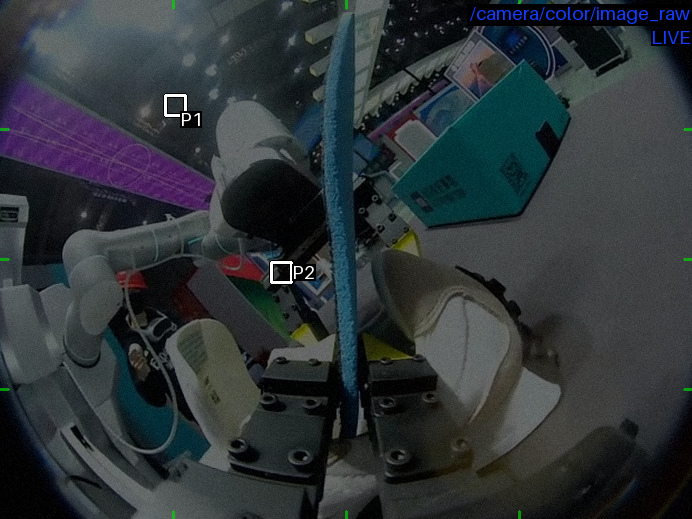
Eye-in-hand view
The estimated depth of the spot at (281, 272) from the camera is 20.8 centimeters.
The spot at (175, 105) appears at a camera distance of 359.2 centimeters.
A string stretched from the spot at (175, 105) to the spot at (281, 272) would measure 638.2 centimeters.
